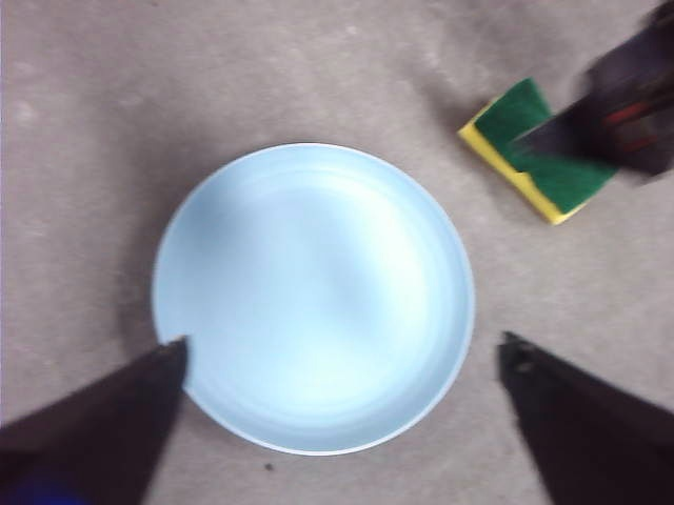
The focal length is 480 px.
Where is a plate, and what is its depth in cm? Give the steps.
Pixel: (312, 270)
Endpoints: (153, 299), (473, 299)
Apparent size = 473 - 153 = 320 px
Real size: about 20.8 cm
Distance = focal length * real size / apparent size = 480 * 20.8 / 320 = 31.2 cm
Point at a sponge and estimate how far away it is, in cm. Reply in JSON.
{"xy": [558, 184], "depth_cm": 34.9}
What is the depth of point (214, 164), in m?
0.35
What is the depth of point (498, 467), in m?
0.31
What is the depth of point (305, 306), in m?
0.32
